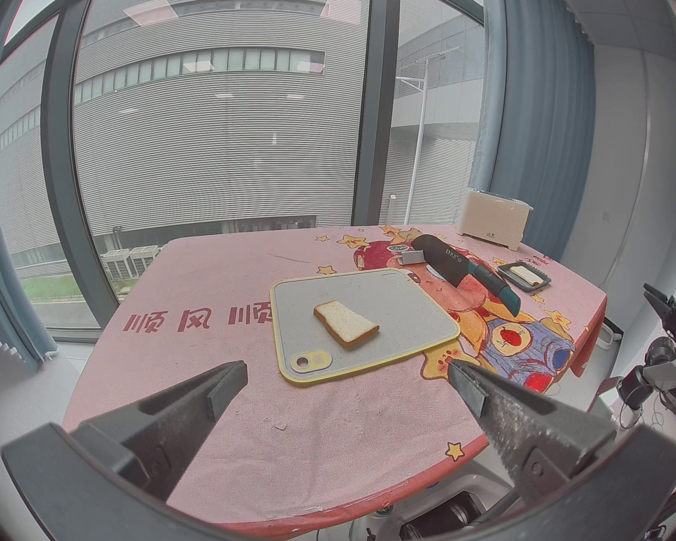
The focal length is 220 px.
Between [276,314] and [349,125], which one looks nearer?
[276,314]

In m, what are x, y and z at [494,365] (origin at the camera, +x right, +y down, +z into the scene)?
(0.205, 0.127, 0.237)

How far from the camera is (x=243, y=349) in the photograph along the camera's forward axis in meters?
0.246

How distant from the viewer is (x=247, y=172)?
823 millimetres

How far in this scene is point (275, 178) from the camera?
2.858 feet

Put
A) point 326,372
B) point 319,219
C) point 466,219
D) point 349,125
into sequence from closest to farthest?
point 326,372 < point 466,219 < point 349,125 < point 319,219

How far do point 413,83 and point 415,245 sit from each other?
845 millimetres

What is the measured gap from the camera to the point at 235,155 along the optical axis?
0.772 metres

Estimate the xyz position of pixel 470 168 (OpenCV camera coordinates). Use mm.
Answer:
(769, -582, 1063)

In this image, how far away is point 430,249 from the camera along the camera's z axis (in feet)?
1.517

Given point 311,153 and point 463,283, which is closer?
point 463,283

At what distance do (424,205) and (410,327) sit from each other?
1001 mm

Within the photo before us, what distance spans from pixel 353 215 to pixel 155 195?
3.036ft

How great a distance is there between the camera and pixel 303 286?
14.56 inches

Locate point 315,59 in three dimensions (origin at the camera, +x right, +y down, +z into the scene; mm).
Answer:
(-94, -847, 648)

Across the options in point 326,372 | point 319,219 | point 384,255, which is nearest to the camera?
point 326,372

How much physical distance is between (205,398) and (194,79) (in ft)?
3.436

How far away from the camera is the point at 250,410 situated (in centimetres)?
18.4

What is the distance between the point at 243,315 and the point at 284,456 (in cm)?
19.7

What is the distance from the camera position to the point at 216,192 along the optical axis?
0.823 meters

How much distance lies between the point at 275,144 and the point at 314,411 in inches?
36.32

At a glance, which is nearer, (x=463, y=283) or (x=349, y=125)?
(x=463, y=283)

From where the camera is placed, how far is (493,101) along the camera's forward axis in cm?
74.5
